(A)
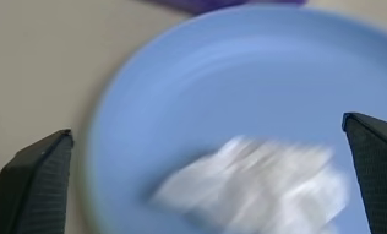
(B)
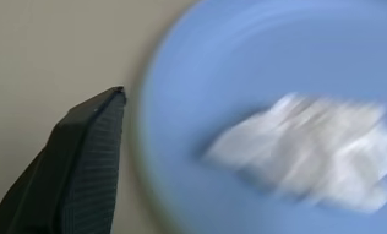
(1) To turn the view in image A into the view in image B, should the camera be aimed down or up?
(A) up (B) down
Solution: (B) down
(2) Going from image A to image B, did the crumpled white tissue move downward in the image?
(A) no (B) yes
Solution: (A) no
